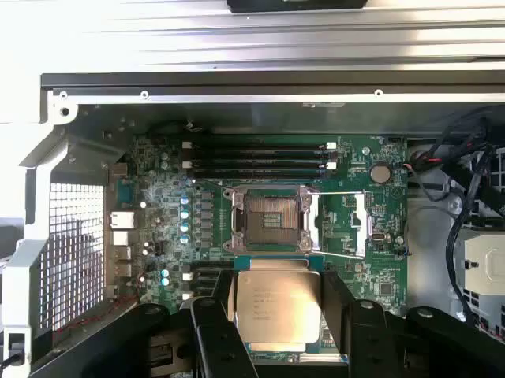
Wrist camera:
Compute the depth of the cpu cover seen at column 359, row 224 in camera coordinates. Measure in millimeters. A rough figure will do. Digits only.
326
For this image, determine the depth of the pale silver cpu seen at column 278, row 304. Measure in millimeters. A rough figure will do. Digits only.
136
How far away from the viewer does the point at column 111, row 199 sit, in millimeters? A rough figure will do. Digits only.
314
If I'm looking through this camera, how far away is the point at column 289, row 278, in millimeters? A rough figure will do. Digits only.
137
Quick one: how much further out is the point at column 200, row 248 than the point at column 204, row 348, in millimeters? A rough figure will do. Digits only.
255
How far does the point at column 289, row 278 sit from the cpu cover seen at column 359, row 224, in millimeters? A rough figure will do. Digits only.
212
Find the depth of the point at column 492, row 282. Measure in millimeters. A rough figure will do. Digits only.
241
